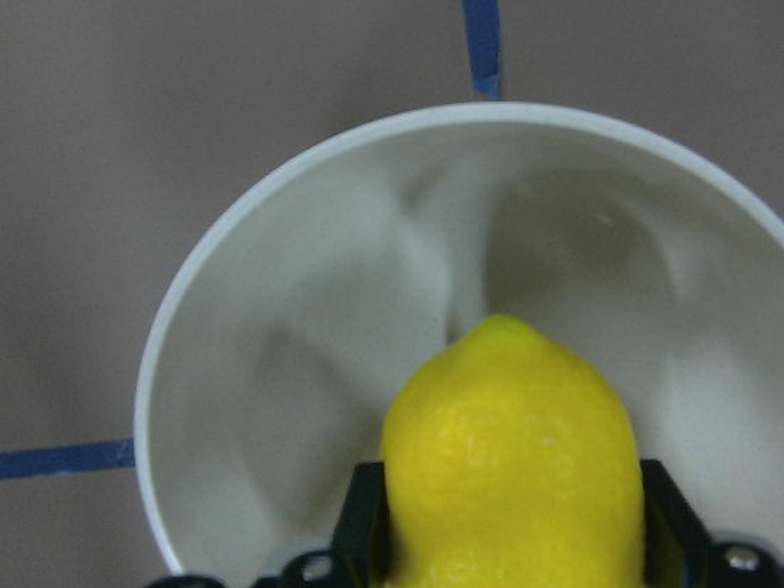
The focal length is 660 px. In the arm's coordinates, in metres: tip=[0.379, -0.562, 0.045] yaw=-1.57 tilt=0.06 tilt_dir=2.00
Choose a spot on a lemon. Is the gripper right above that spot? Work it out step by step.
Lemon: pixel (505, 463)
Going straight down, the gripper lands at: (506, 496)
Offset right in the picture: about 0.000 m
Offset up in the picture: about 0.021 m
Picture right, in the arm's axes = (cos(yaw), sin(yaw)) = (cos(-1.57), sin(-1.57)) = (0.001, -1.000)
Picture up, in the arm's axes = (-sin(yaw), cos(yaw)) = (1.000, 0.001)
Move = offset right * picture right + offset up * picture up = 0.000 * (0.001, -1.000) + 0.021 * (1.000, 0.001) = (0.021, 0.000) m
New position = tip + move = (0.379, -0.562) + (0.021, 0.000) = (0.400, -0.562) m
Distance to move = sqrt(0.021^2 + 0.000^2) = 0.021 m
Lined up (within 0.02 m)? 0.021 >= 0.02, so no
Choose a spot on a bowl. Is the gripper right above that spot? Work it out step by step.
Bowl: pixel (298, 329)
Going straight down, the gripper lands at: (506, 496)
Offset right in the picture: about -0.057 m
Offset up in the picture: about 0.035 m
Picture right, in the arm's axes = (cos(yaw), sin(yaw)) = (cos(-1.57), sin(-1.57)) = (0.001, -1.000)
Picture up, in the arm's axes = (-sin(yaw), cos(yaw)) = (1.000, 0.001)
Move = offset right * picture right + offset up * picture up = -0.057 * (0.001, -1.000) + 0.035 * (1.000, 0.001) = (0.035, 0.057) m
New position = tip + move = (0.379, -0.562) + (0.035, 0.057) = (0.414, -0.505) m
Distance to move = sqrt(0.035^2 + 0.057^2) = 0.067 m
Lined up (within 0.02 m)? 0.067 >= 0.02, so no
